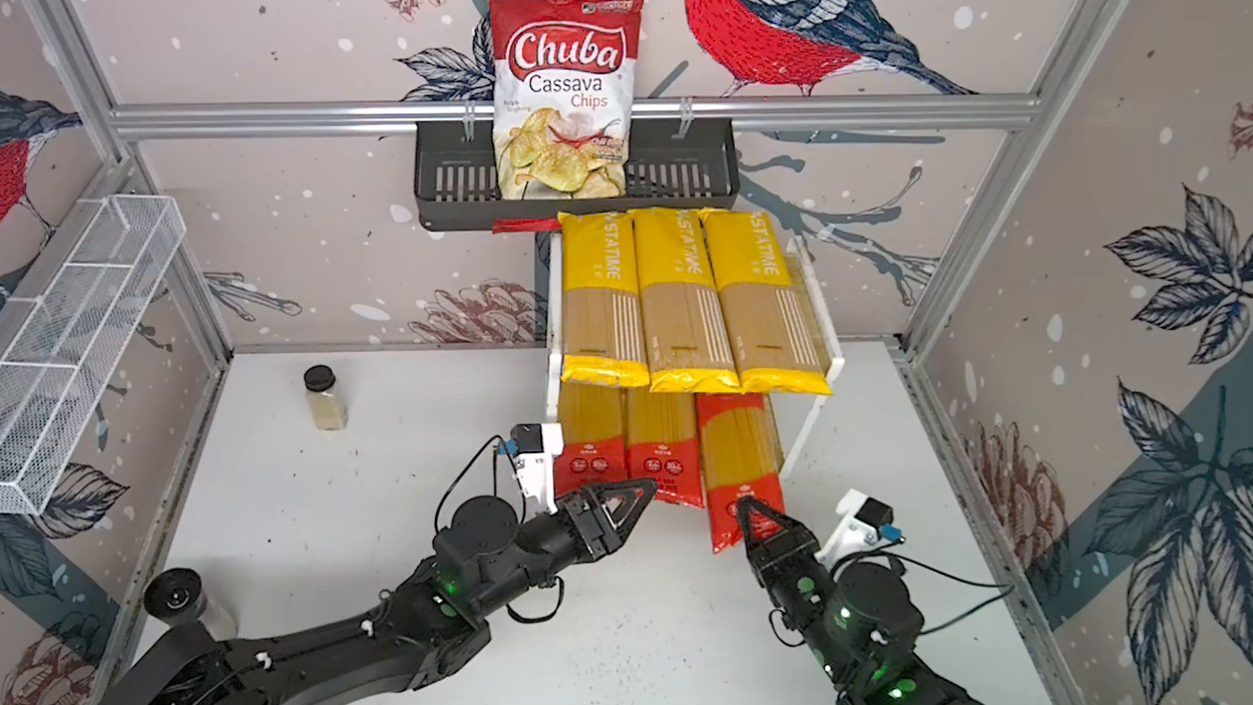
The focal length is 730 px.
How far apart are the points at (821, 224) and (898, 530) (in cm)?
56.6
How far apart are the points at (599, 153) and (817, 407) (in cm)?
39.3
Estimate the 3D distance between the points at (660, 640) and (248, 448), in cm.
66.3
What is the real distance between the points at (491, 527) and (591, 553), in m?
0.108
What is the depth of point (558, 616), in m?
0.698
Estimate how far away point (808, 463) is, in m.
1.083
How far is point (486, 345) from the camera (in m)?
1.270
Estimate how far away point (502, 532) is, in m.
0.607
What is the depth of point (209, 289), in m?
1.186
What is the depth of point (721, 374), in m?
0.720
